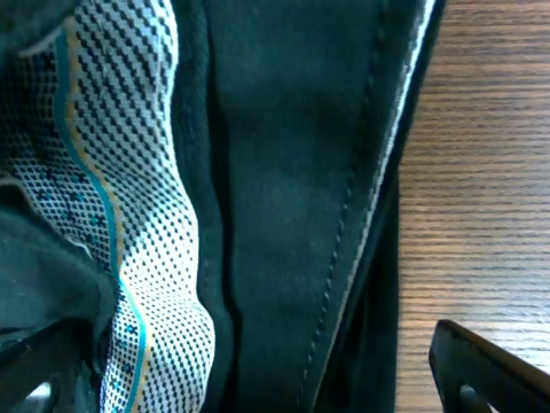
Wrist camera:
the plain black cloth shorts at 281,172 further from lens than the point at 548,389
yes

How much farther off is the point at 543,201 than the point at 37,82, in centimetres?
2

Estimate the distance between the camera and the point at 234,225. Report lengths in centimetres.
9

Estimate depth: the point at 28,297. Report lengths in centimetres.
10

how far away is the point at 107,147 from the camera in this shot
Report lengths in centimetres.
8

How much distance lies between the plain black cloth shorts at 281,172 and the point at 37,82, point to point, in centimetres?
6

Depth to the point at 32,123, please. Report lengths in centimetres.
8

